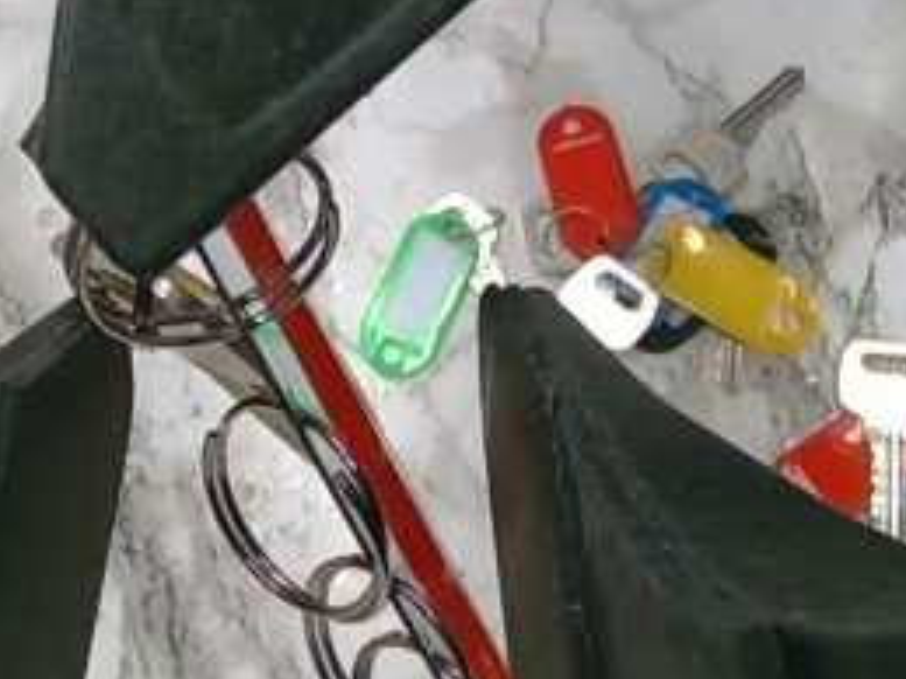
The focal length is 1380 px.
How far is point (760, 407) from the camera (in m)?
0.356
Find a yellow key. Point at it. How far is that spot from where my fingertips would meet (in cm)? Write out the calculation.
Where the fingertips would meet: at (303, 319), depth ≈ 14.9 cm
Yellow key: at (725, 285), depth ≈ 36.0 cm
Ahead = object depth - fingertip depth = 36.0 - 14.9 = 21.1 cm
Right of the fingertips ≈ 10.1 cm
Down from the fingertips ≈ 1.7 cm
Straight-line distance = sqrt(ahead^2 + right^2 + down^2) = sqrt(21.1^2 + 10.1^2 + 1.7^2) = 23.5 cm
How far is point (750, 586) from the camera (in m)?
0.070
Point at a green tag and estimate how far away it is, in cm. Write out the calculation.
Position in the image: (414, 306)
Opposite edges: (380, 373), (457, 220)
Size in the image = sqrt((457 - 380)^2 + (373 - 220)^2) = 171 px
Physical size ≈ 4.8 cm
Distance = focal length * physical size / size in the image = 1380 * 4.8 / 171 = 38.7 cm
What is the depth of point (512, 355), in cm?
13.2
